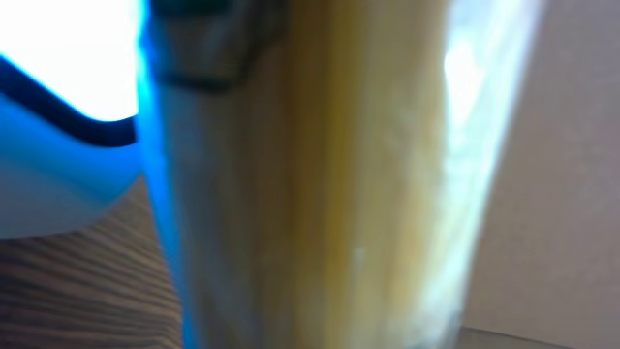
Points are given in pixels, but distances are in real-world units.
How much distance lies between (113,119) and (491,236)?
0.36 metres

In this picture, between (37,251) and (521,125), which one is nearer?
(37,251)

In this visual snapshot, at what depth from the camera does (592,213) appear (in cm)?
26.4

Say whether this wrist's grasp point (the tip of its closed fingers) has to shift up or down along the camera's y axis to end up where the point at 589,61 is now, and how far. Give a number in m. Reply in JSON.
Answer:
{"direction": "up", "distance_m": 0.095}

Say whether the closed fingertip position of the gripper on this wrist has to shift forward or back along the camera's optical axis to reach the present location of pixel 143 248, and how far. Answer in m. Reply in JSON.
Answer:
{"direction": "forward", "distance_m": 0.059}

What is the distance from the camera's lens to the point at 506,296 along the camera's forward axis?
0.43 metres

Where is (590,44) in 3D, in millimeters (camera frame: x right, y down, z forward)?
(146, -66, 160)

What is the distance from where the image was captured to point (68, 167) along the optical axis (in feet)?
0.22

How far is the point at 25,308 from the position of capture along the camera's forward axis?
11.0 cm

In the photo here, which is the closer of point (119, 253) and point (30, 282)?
point (30, 282)

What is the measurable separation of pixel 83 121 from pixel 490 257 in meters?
0.40

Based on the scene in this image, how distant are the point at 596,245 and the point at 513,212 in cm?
9.5

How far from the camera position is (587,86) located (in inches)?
7.01

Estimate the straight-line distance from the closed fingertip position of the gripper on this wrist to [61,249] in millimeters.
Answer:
98

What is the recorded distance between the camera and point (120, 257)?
0.14m

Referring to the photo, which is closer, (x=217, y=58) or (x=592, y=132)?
(x=217, y=58)

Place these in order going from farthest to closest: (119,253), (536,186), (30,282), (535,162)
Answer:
(536,186), (535,162), (119,253), (30,282)

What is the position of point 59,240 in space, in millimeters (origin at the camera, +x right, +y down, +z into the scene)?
(-95, 26, 119)

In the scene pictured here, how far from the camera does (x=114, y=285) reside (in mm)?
140

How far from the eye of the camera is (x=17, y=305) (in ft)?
0.35

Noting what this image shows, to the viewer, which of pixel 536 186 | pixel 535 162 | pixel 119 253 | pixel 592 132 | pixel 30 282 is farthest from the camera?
pixel 536 186

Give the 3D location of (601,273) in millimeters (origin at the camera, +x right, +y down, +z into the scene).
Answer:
(318, 109, 338)

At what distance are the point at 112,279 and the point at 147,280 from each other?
0.02 m

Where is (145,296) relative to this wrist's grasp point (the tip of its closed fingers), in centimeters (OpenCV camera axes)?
(-8.0, 2.7, 6.1)

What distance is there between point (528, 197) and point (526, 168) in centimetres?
4.1

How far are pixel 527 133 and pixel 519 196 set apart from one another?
0.08 meters

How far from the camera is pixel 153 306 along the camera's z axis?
0.16 m
